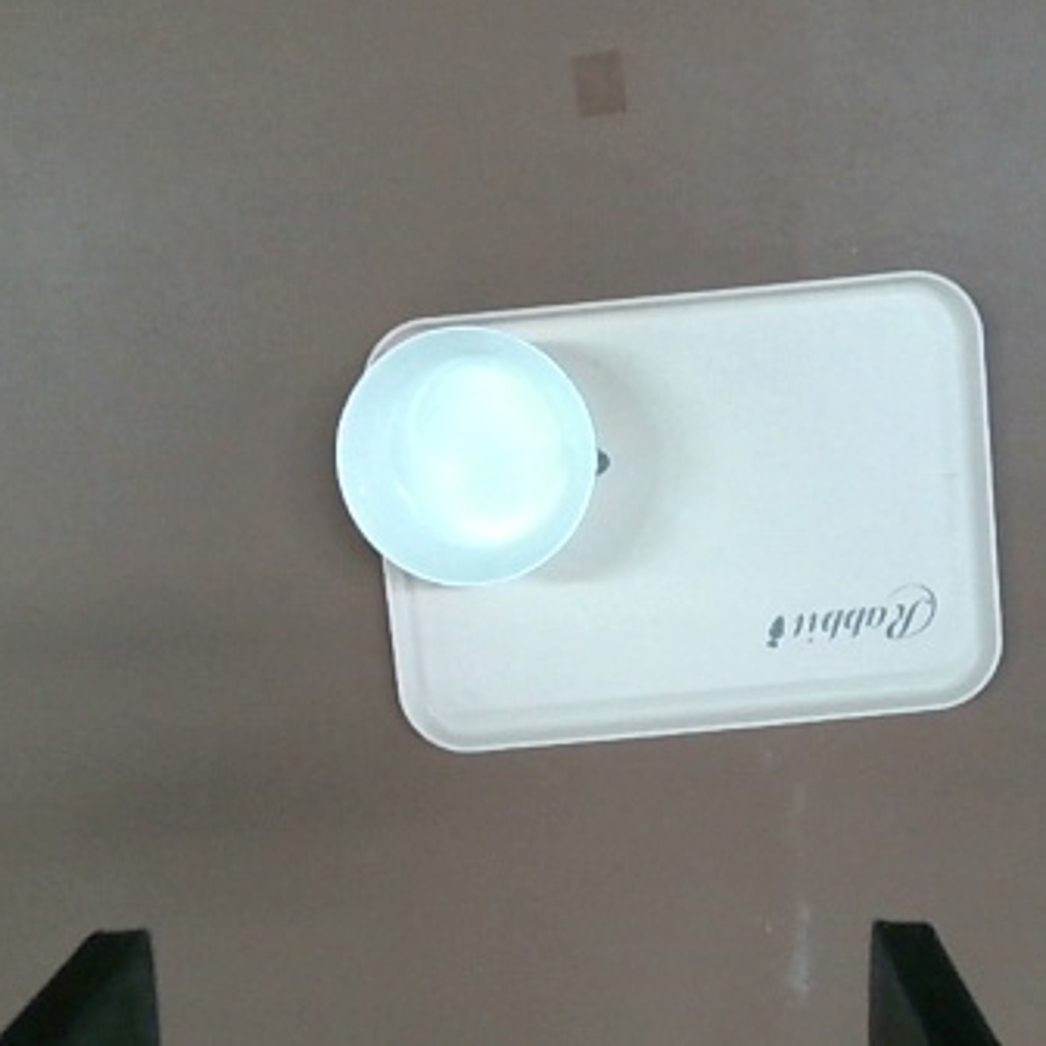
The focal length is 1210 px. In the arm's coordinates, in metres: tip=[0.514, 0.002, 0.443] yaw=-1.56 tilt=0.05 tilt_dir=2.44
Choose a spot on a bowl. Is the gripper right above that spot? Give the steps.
Bowl: at (465, 434)
Spot straight below the gripper: (601, 507)
Offset right in the image ≈ -0.065 m
Offset up in the image ≈ 0.040 m
Image right, in the arm's axes = (cos(yaw), sin(yaw)) = (cos(-1.56), sin(-1.56)) = (0.011, -1.000)
Image up, in the arm's axes = (-sin(yaw), cos(yaw)) = (1.000, 0.011)
Move = offset right · image right + offset up · image up = -0.065 · (0.011, -1.000) + 0.040 · (1.000, 0.011) = (0.039, 0.065) m
Target = tip + move = (0.514, 0.002) + (0.039, 0.065) = (0.553, 0.067) m
Length of the move = √(0.039² + 0.065²) = 0.076 m
Lined up (within 0.02 m)? 0.076 ≥ 0.02, so no
